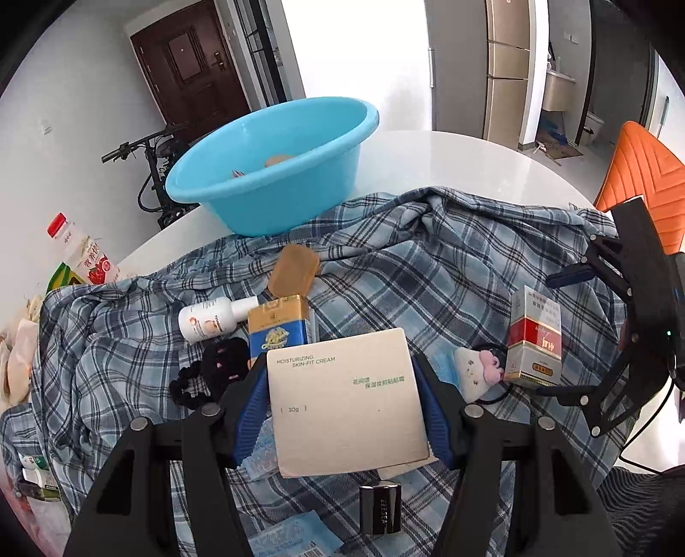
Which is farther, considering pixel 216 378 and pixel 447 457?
pixel 216 378

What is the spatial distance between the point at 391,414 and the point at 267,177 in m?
0.210

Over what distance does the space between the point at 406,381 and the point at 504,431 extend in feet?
0.139

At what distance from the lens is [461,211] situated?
11.11 inches

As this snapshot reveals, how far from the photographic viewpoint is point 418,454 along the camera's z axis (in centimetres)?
8.2

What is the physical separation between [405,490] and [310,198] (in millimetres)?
303

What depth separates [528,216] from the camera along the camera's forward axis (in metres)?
0.249

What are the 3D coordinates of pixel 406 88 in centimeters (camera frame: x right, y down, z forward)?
(43.6, -137.0, 137.0)

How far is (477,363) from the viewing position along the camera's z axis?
185 millimetres

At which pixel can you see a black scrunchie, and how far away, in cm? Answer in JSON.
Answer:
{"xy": [210, 373], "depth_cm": 20.1}

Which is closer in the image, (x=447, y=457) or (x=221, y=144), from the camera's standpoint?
(x=447, y=457)

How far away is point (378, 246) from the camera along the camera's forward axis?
267 mm

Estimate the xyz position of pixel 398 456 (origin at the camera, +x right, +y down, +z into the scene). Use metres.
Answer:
(0.021, 0.062, 0.082)

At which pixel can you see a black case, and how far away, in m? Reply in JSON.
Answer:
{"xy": [380, 508], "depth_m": 0.135}

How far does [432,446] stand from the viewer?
0.077 m

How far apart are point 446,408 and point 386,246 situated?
0.686ft

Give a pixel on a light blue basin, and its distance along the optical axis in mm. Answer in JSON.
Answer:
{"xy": [274, 167], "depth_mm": 213}

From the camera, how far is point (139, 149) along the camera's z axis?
1.519 meters

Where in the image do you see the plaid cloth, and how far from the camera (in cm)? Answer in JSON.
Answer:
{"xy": [428, 266], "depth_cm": 25.0}

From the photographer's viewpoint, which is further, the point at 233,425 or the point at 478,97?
the point at 478,97

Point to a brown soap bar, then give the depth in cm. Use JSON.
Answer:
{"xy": [296, 270], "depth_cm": 26.7}

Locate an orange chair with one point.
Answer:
(642,180)

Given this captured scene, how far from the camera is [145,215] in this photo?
1.414 m
